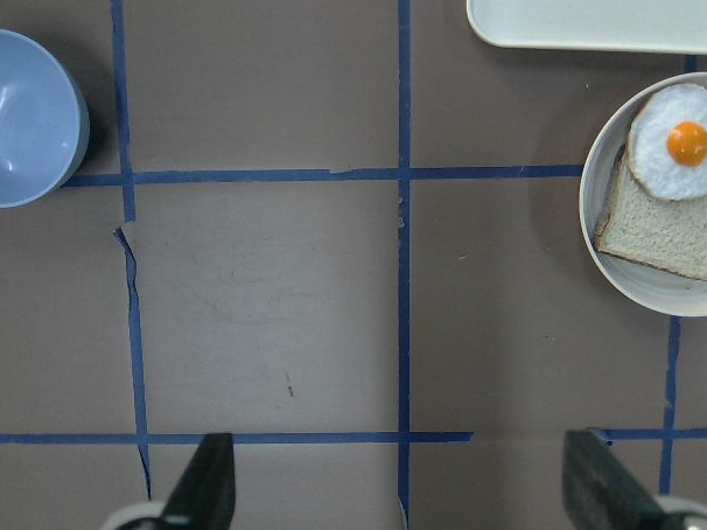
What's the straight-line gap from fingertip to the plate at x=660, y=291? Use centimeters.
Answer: 39.6
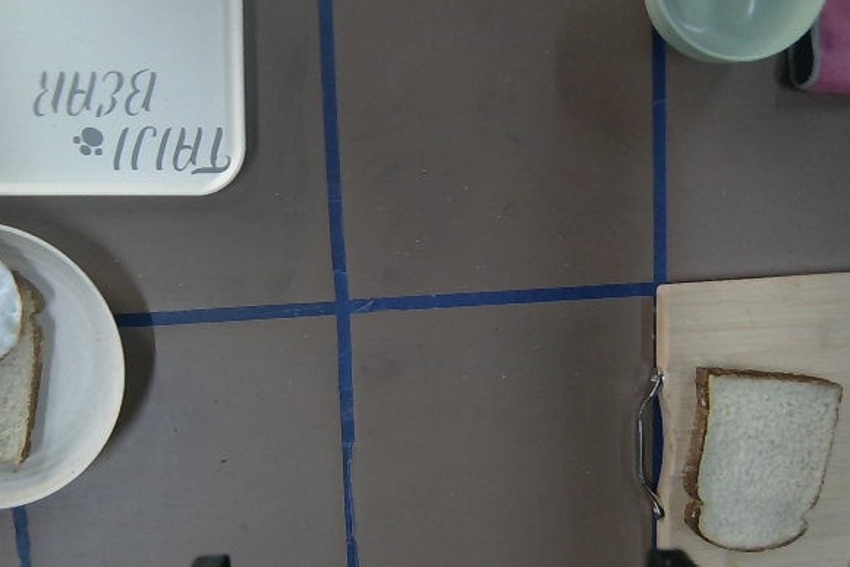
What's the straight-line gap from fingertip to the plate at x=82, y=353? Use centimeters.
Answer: 39.8
